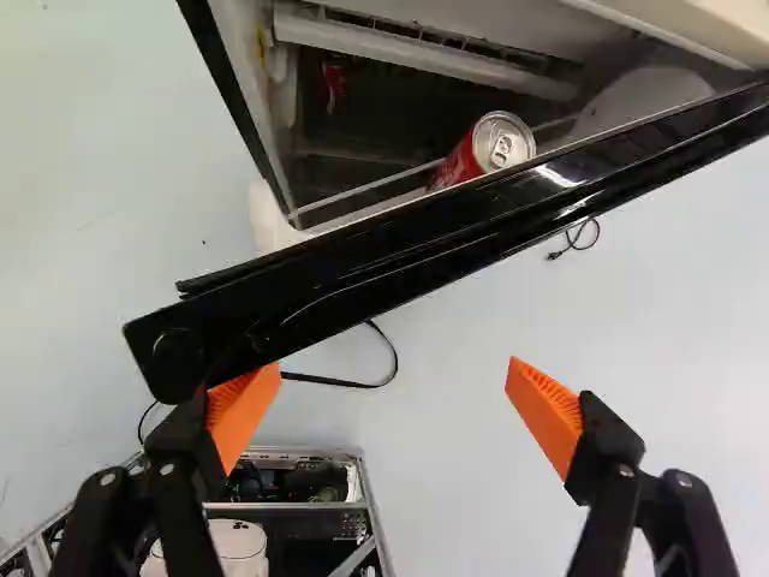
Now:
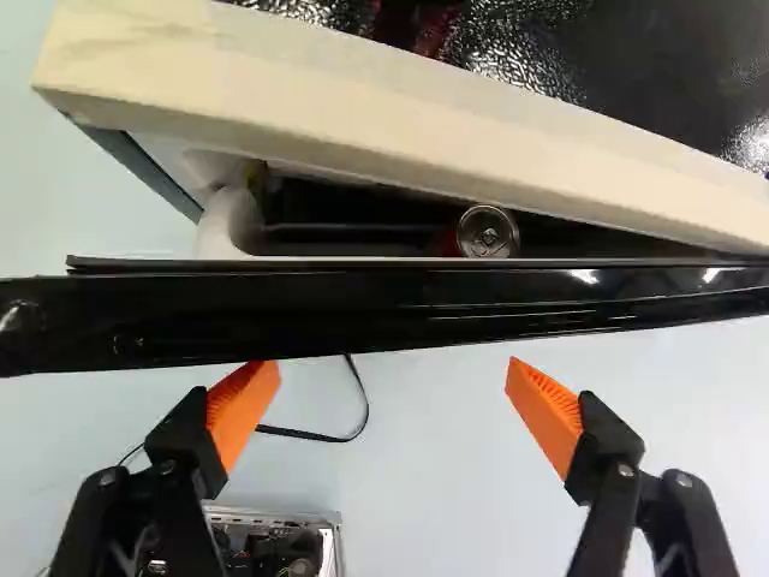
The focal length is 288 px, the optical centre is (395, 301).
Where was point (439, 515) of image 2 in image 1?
[456, 451]
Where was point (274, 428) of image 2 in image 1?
[293, 373]
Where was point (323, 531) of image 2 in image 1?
[347, 464]
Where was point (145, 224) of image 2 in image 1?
[153, 176]
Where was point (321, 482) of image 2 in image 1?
[342, 422]
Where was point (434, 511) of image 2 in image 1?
[451, 448]
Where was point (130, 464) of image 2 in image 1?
[159, 406]
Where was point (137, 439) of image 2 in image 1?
hidden
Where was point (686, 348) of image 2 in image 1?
[697, 288]
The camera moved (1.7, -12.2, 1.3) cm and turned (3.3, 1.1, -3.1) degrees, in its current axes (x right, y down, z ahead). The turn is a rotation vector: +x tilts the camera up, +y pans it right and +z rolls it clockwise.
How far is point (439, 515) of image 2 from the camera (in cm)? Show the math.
Match in image 1: (456, 451)
Lens distortion: small
With the camera's turn undone = (456, 451) rotated by (-3.3, -1.1, 3.1) degrees = (443, 475)
Parallax in y = 475 − 515 = -40 px
Pixels from centre = 475 − 301 = 174 px
Depth = (focal length × move down − pixels from centre × move ahead) ÷ parallax = (288 × (-12.2) − 174 × 1.3) ÷ (-40) = (-3513.6 − 226.2) ÷ (-40) = -3739.8 ÷ (-40) = 93.5 cm
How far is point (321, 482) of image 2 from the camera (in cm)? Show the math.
Match in image 1: (342, 422)
Lens distortion: small
With the camera's turn undone = (342, 422) rotated by (-3.3, -1.1, 3.1) degrees = (328, 439)
Parallax in y = 439 − 482 = -43 px
Pixels from centre = 439 − 301 = 138 px
Depth = (focal length × move down − pixels from centre × move ahead) ÷ parallax = (288 × (-12.2) − 138 × 1.3) ÷ (-43) = (-3513.6 − 179.4) ÷ (-43) = -3693 ÷ (-43) = 85.9 cm
